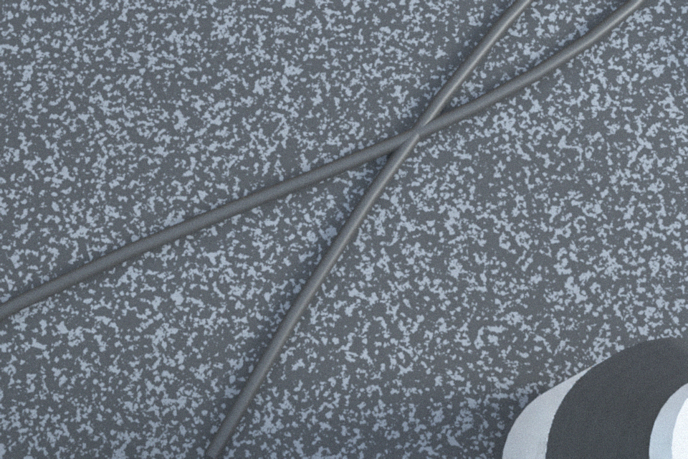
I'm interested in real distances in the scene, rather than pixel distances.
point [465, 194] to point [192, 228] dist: 8.2 cm
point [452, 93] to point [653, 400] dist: 15.1 cm
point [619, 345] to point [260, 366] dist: 10.3 cm
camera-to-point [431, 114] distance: 31.9 cm
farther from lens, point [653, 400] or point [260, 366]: Point [260, 366]
